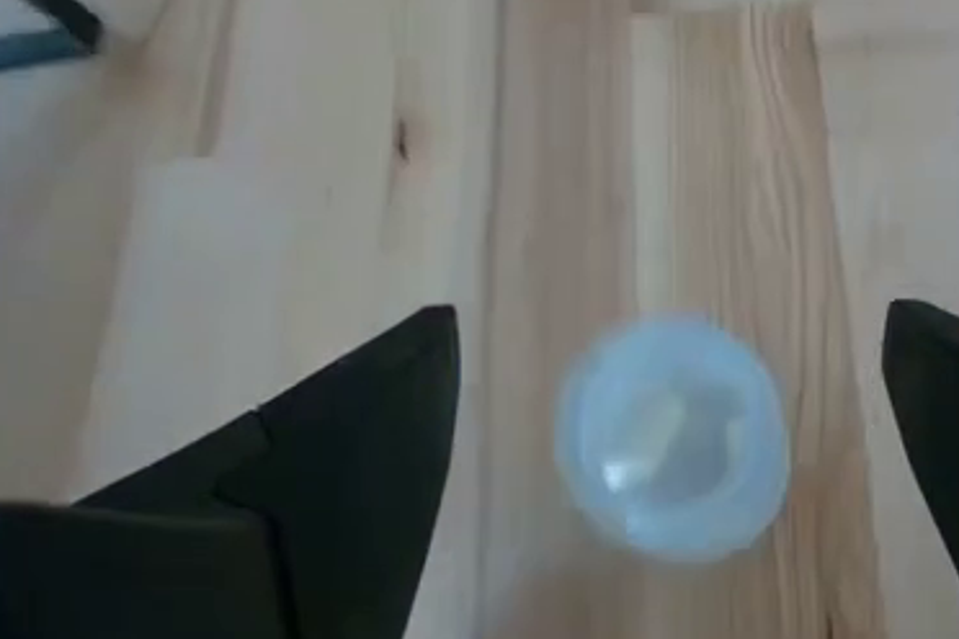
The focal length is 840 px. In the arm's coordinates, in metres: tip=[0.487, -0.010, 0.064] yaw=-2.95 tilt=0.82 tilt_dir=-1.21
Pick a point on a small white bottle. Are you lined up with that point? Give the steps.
Small white bottle: pixel (668, 439)
Where the gripper would land if lowered straight down: (675, 358)
Gap right in the image ≈ -0.001 m
Gap up in the image ≈ -0.011 m
Image right, in the arm's axes = (cos(yaw), sin(yaw)) = (cos(-2.95), sin(-2.95)) = (-0.982, -0.190)
Image up, in the arm's axes = (-sin(yaw), cos(yaw)) = (0.190, -0.982)
Move = gap right × image right + gap up × image up = -0.001 × (-0.982, -0.190) + (-0.011) × (0.190, -0.982) = (-0.001, 0.011) m
Goal = tip + move = (0.487, -0.010) + (-0.001, 0.011) = (0.486, 0.001) m
Length of the move = √((-0.001)² + 0.011²) = 0.011 m
Lined up (within 0.02 m)? 0.011 < 0.02, so yes
